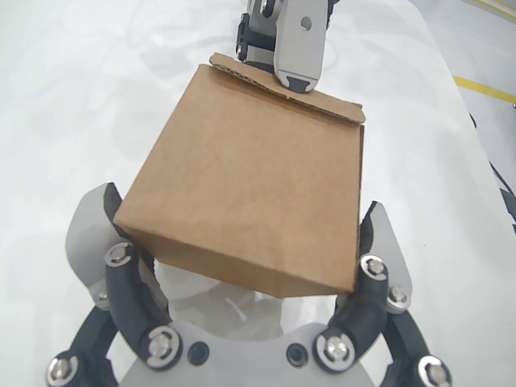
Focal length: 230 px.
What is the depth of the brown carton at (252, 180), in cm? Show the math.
True size: about 8.1 cm
Edges: (154, 144), (357, 219)
Apparent size = sqrt((357 - 154)^2 + (219 - 144)^2) = 216 px
Distance = focal length * true size / apparent size = 230 * 8.1 / 216 = 8.6 cm
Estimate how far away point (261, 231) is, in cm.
7.8
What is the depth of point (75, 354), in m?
0.061
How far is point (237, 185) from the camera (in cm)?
8.3
